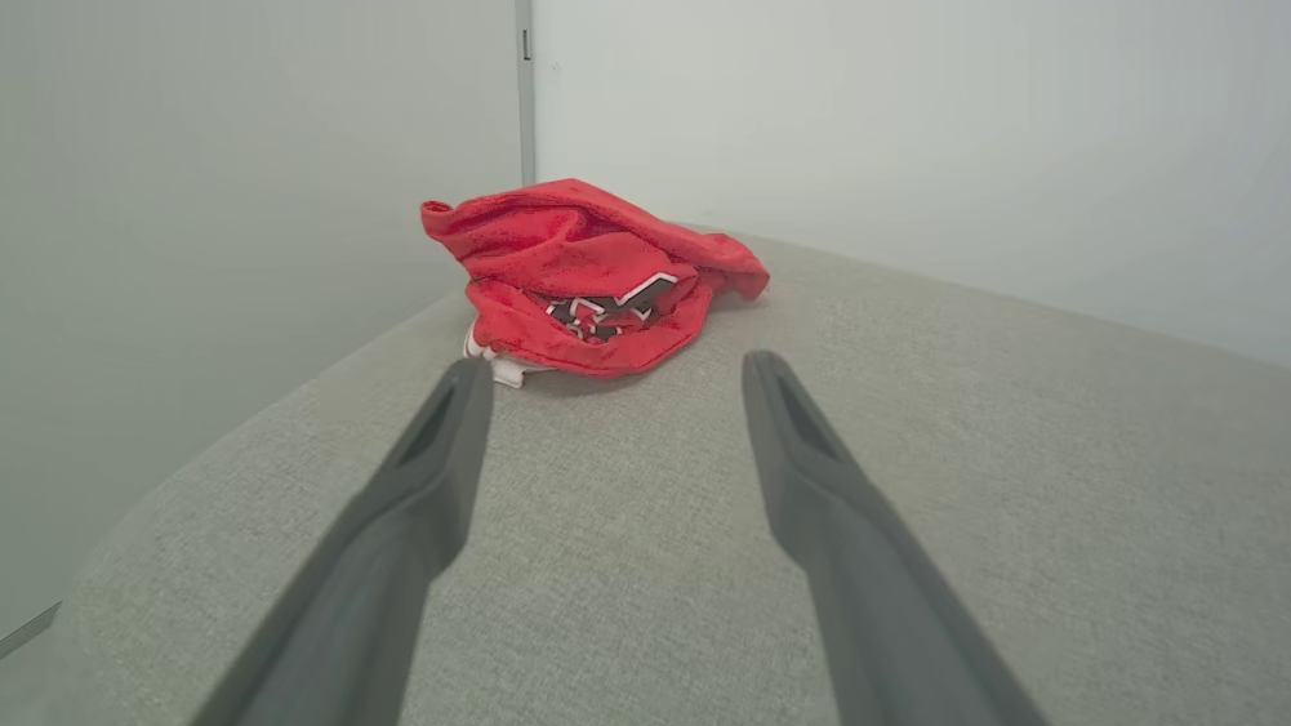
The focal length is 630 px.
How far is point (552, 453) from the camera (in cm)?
30.0
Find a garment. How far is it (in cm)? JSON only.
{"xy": [587, 277], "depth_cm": 33.9}
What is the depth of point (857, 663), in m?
0.062
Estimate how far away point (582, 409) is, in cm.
32.6
